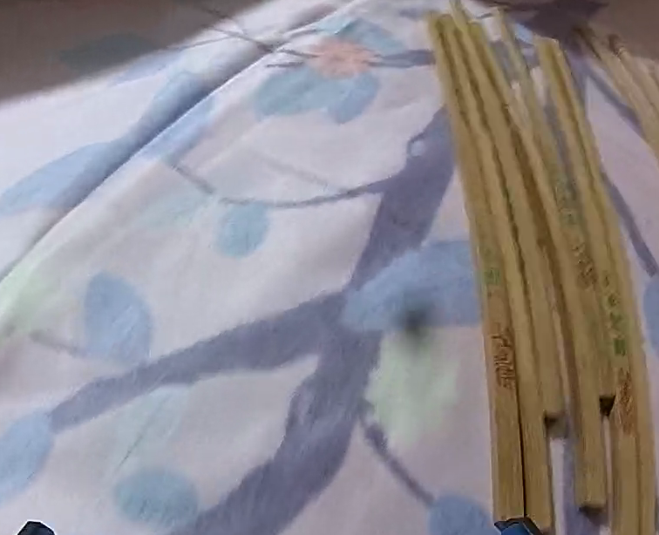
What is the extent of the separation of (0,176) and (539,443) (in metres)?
0.198

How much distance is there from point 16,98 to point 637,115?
0.867 ft

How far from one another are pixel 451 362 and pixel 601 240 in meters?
0.069

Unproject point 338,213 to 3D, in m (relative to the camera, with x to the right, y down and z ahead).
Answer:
(0.003, -0.016, 0.158)

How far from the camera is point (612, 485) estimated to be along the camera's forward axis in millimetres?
114

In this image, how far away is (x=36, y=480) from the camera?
111mm

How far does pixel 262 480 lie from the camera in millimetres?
114

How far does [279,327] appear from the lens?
0.137 metres

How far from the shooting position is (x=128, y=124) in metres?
0.184

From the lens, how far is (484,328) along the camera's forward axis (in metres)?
0.138

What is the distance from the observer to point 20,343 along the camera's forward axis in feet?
0.438

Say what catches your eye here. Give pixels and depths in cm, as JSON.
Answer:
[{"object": "bench", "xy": [70, 271], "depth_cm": 14.7}, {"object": "chopsticks", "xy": [558, 271], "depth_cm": 14.8}]

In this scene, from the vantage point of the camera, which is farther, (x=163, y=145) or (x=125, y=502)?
(x=163, y=145)

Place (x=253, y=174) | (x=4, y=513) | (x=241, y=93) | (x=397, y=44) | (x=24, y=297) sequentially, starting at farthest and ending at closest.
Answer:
(x=397, y=44)
(x=241, y=93)
(x=253, y=174)
(x=24, y=297)
(x=4, y=513)

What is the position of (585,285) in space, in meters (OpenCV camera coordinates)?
(0.075, 0.002, 0.145)

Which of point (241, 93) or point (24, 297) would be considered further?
point (241, 93)

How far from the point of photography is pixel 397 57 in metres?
0.206

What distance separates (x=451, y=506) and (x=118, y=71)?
203 millimetres
